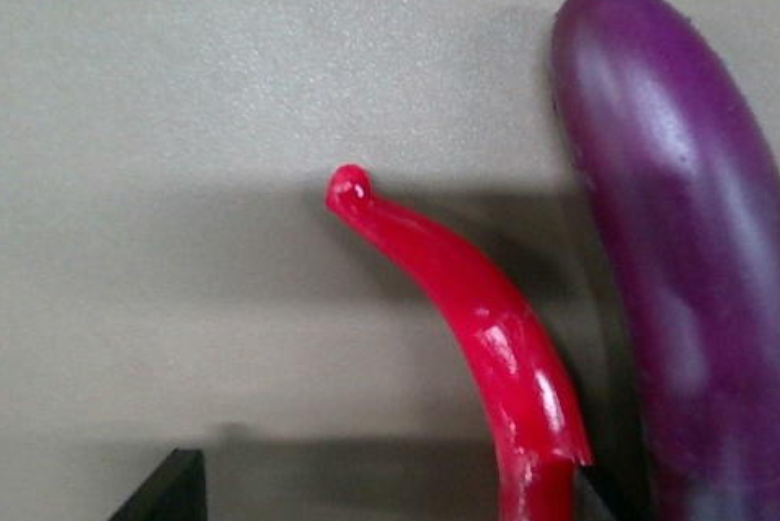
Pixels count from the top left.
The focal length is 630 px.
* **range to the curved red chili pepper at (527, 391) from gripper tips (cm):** 5
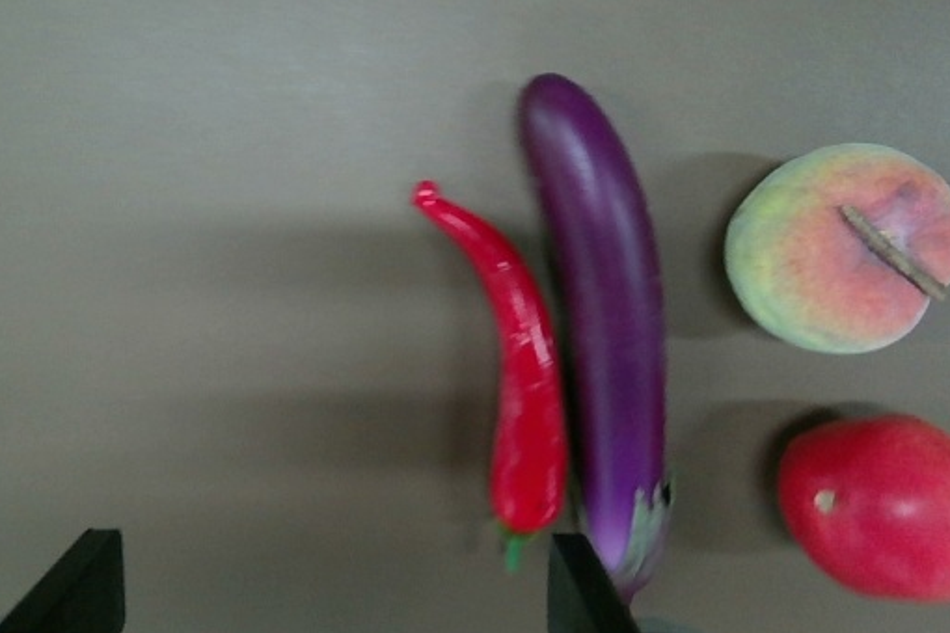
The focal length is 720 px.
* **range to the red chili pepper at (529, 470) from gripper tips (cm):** 17
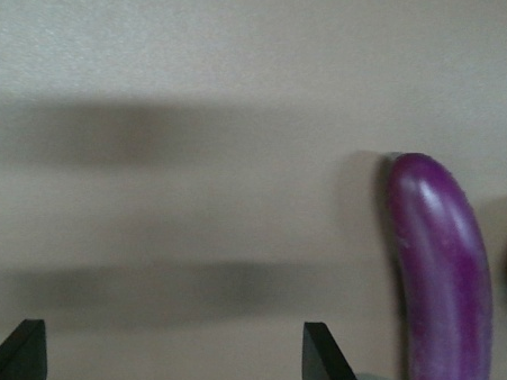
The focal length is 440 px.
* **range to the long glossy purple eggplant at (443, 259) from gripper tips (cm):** 13
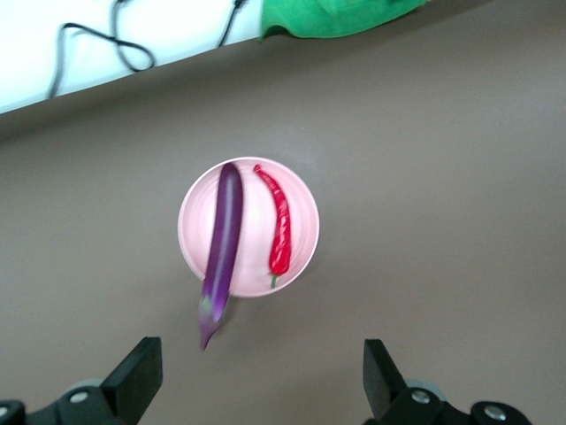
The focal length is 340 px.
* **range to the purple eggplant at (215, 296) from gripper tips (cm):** 31
